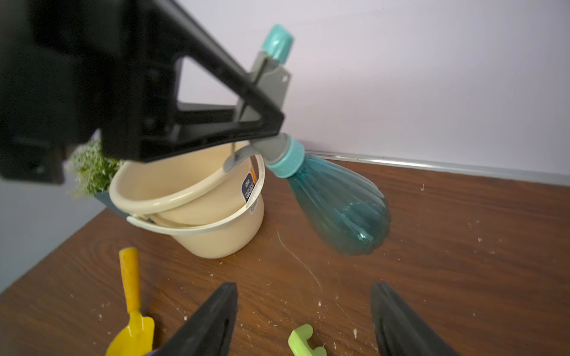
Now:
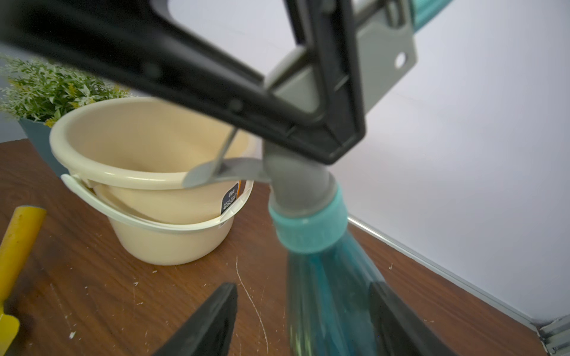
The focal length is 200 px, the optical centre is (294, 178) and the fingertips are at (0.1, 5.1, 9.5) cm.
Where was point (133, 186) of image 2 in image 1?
[175, 205]
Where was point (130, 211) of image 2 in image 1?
[182, 225]
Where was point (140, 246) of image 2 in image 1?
[202, 248]
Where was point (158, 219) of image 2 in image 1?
[202, 223]
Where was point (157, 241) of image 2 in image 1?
[212, 240]
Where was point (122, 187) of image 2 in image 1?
[168, 210]
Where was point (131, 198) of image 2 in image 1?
[178, 216]
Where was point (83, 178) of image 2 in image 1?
[139, 214]
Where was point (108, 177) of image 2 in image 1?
[156, 207]
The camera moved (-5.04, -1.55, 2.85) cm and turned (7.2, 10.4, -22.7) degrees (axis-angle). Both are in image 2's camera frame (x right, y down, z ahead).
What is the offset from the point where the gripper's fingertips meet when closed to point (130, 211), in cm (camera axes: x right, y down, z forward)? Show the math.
In image 1: (182, 225)
Lens distortion: small
Without the rotation = (182, 225) rotated by (-7.2, -10.4, 22.7) degrees = (108, 197)
Disparity in x = 108 - 130 = -22 px
Pixels from centre = 108 - 294 = -186 px
Depth = (focal length × move right - pixels from centre × move ahead) / disparity = (200 × (-5.04) - (-186) × 2.85) / (-22) = (-1008 - (-530.1)) / (-22) = -477.9 / (-22) = 21.7 cm
Right of the camera ≈ -18.0 cm
Down from the camera ≈ 3.3 cm
From the fingertips = (right, down, depth) - fingertips = (-18.0, 3.3, 21.7) - (0.1, 5.1, 9.5) = (-18.1, -1.8, 12.2) cm
Is that point where the fingertips would close? no
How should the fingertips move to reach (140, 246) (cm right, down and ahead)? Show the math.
In image 1: (202, 248)
Lens distortion: small, but non-square pixels can throw off triangulation
Depth by eye ≈ 25.7 cm
Right of the camera ≈ -20.0 cm
Down from the camera ≈ 8.1 cm
From the fingertips = (right, down, depth) - fingertips = (-20.0, 8.1, 25.7) - (0.1, 5.1, 9.5) = (-20.1, 3.0, 16.2) cm
Is that point where the fingertips would close? no
